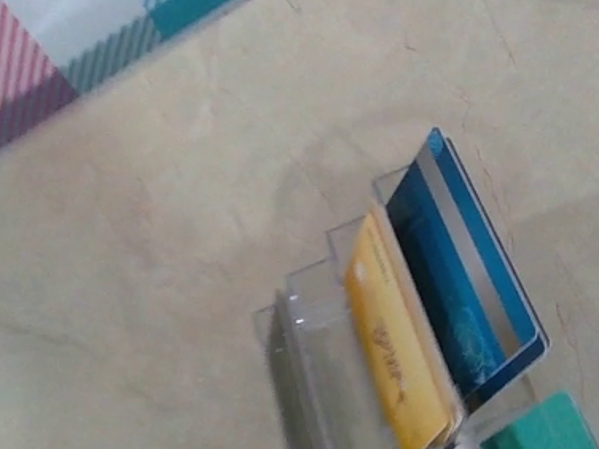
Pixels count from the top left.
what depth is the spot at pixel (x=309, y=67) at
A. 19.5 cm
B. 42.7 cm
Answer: B.
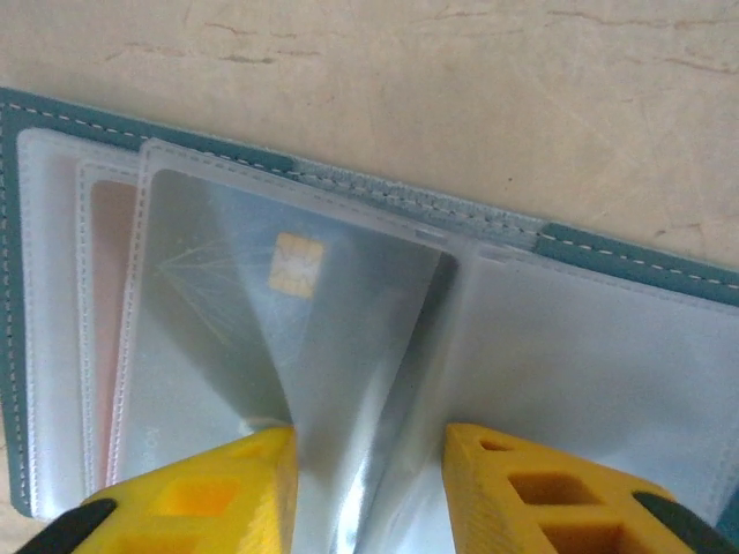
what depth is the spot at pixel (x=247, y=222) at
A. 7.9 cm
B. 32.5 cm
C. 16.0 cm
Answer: A.
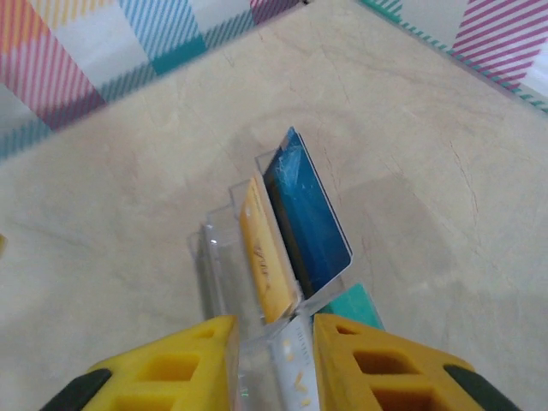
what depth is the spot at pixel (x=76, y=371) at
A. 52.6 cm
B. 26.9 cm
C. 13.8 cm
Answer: B.
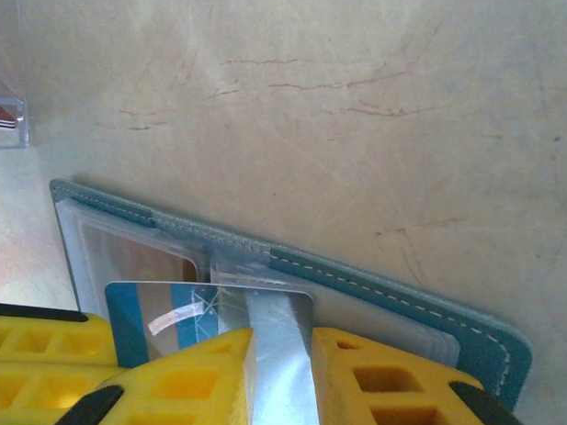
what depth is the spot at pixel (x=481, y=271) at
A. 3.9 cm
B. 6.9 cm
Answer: B.
